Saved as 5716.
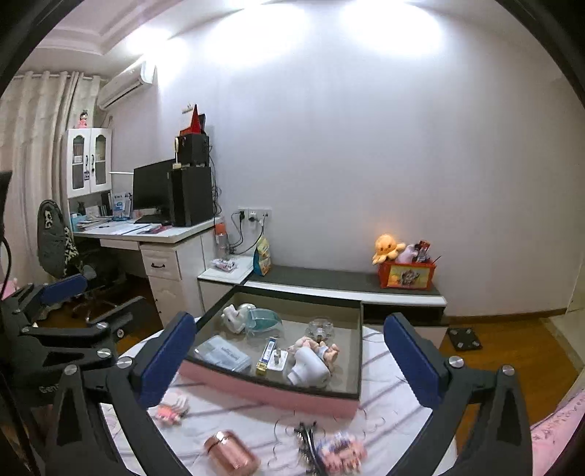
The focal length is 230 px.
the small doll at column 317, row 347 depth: 0.3 m
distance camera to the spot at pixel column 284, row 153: 1.3 m
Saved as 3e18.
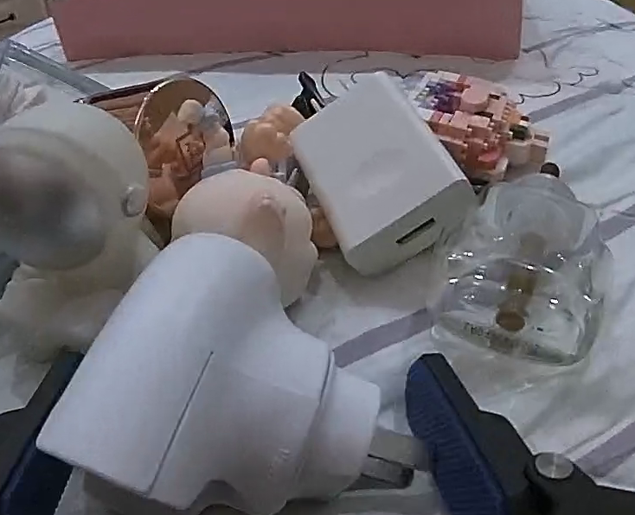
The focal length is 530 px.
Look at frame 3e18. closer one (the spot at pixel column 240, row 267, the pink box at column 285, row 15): the spot at pixel column 240, row 267
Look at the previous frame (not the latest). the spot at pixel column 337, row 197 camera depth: 1.3 m
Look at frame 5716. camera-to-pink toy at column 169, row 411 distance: 0.2 m
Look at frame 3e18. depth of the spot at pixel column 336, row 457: 0.1 m
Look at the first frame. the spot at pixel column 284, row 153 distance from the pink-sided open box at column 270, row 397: 1.3 m
